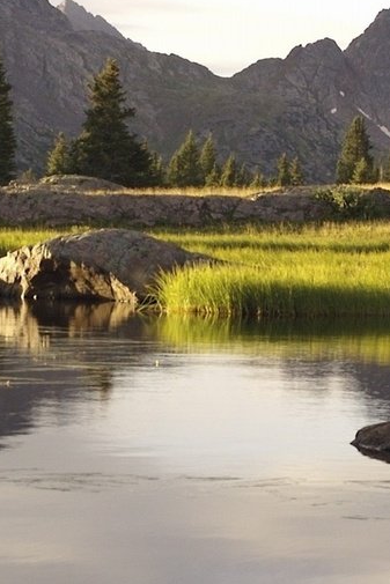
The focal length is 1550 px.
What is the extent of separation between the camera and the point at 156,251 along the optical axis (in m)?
40.4

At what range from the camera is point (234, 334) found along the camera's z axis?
31545 mm

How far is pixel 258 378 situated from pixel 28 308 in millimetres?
16609

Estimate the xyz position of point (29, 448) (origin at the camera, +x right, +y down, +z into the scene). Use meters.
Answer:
(-1.79, 1.69, 16.85)

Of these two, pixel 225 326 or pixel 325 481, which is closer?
pixel 325 481

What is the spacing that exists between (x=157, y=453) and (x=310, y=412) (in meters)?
3.86

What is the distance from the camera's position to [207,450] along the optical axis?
1692 centimetres

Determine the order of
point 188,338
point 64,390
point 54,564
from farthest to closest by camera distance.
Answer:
point 188,338, point 64,390, point 54,564

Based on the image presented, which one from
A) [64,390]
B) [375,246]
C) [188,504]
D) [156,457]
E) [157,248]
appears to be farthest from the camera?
[375,246]

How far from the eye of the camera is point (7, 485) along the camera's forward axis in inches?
577

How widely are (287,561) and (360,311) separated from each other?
2528cm

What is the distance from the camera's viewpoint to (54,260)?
4071 cm

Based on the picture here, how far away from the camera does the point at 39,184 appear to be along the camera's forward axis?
245ft

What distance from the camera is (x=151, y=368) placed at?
82.3ft

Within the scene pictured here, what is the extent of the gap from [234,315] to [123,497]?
21640mm

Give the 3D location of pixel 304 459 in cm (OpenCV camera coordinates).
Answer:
(115, 176, 1628)

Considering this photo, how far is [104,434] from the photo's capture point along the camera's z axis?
17.9m

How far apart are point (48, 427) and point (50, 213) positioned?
48996mm

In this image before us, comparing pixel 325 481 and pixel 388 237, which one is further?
pixel 388 237

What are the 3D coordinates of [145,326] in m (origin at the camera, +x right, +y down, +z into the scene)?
(-1.08, 0.75, 33.66)

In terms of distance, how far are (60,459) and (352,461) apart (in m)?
3.03

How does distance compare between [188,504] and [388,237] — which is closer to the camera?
[188,504]

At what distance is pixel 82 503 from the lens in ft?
45.3
